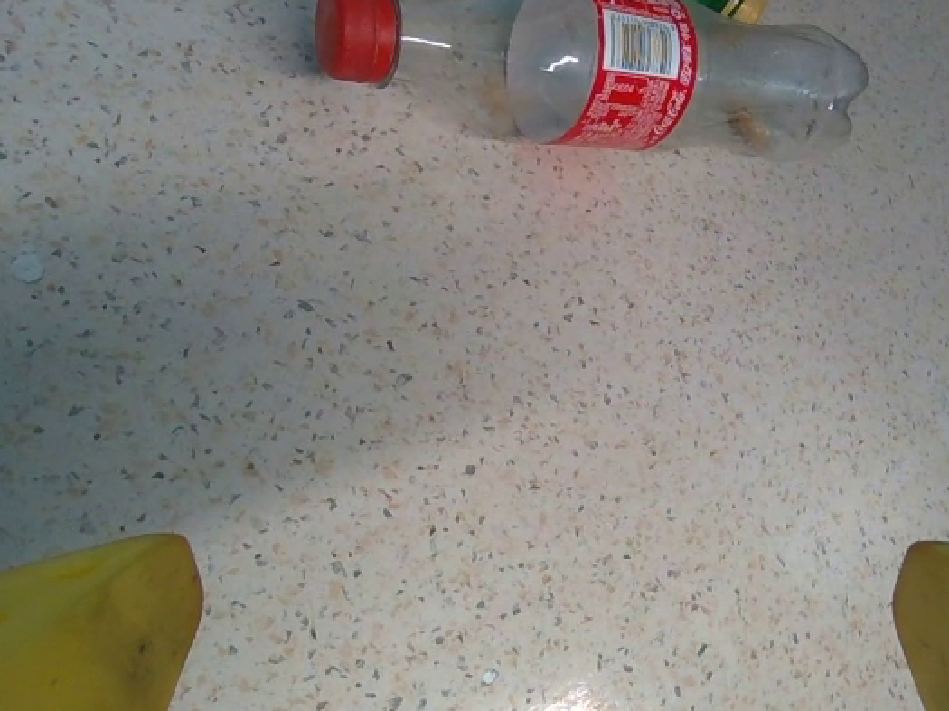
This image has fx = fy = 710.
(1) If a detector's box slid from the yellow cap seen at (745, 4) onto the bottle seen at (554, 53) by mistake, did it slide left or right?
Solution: left
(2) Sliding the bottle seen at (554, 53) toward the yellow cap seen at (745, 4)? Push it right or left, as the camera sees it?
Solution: right
